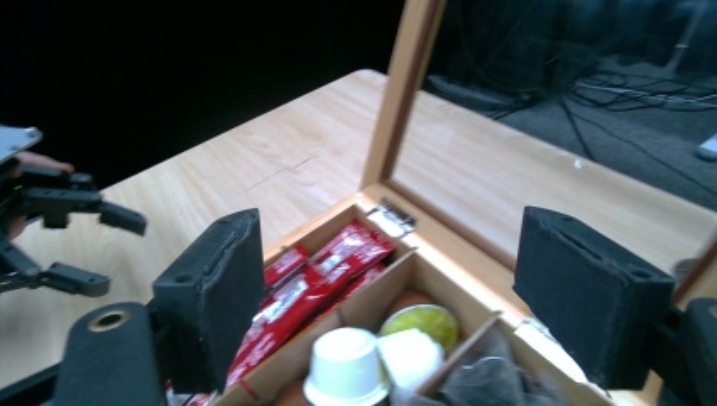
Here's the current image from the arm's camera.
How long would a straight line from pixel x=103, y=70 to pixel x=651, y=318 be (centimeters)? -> about 129.1 cm
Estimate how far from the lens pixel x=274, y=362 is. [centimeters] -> about 21.8 cm
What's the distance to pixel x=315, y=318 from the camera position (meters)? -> about 0.245 m
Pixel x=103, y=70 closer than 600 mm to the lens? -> nope
